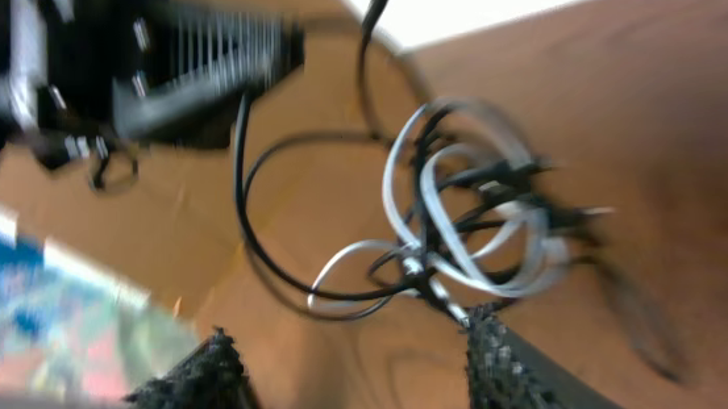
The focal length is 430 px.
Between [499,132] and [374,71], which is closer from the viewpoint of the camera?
[499,132]

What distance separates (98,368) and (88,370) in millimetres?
17

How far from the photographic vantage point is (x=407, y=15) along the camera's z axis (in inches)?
36.05

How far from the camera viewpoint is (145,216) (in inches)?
34.25

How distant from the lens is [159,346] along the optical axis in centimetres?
90.3

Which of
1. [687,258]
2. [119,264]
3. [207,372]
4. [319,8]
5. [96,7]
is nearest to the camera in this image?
[207,372]

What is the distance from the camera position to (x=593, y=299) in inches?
13.96

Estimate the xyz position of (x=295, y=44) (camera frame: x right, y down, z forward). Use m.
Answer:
(-0.026, -0.061, 0.161)

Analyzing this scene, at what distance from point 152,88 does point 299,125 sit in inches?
32.88

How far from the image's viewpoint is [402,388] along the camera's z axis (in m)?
0.427

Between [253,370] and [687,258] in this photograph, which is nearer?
[687,258]

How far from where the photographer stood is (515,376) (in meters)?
0.070

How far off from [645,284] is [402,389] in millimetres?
233

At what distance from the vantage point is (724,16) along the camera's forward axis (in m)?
0.437

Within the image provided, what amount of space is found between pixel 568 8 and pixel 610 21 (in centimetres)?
10.0

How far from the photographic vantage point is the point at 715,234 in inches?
12.74

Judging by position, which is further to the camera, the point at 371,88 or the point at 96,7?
the point at 371,88

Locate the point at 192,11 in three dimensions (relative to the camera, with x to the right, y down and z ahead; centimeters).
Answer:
(-6.7, -7.6, 16.3)

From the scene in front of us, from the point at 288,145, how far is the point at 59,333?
2.013 ft

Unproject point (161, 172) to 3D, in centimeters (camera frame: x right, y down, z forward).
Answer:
(-42.6, -6.6, 87.0)

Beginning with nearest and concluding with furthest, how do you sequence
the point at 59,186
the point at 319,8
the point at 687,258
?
the point at 687,258, the point at 59,186, the point at 319,8

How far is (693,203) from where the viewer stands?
0.348 metres

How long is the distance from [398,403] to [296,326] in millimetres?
240
